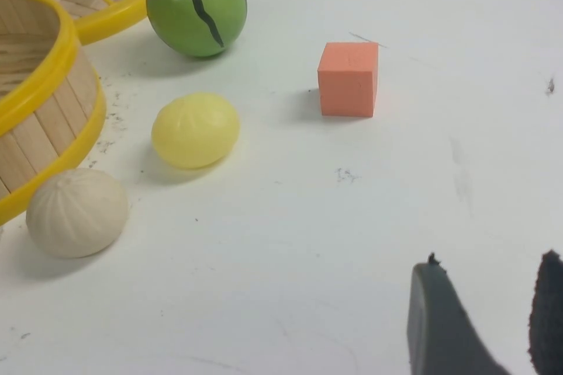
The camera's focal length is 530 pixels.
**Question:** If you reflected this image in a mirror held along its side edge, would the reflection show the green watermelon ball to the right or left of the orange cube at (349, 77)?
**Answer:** right

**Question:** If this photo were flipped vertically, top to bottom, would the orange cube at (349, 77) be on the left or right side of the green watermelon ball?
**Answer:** right

